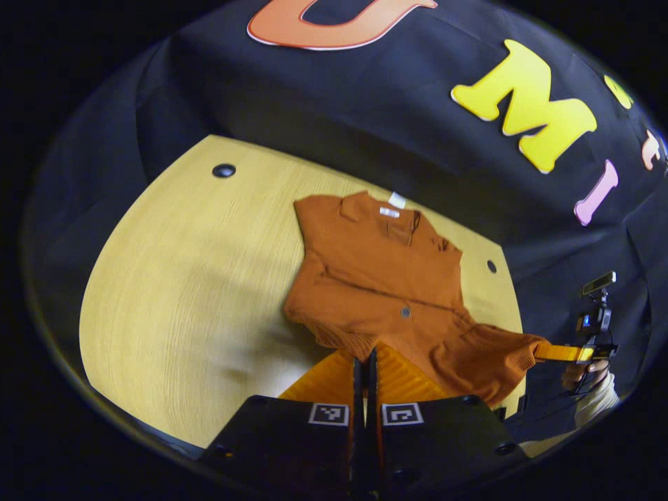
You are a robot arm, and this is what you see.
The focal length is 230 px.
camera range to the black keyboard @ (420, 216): not in this picture
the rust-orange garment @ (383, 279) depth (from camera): 39.8 centimeters
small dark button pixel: (405, 312)
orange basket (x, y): not in view
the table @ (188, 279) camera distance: 29.4 centimeters
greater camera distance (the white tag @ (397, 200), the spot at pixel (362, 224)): the white tag @ (397, 200)
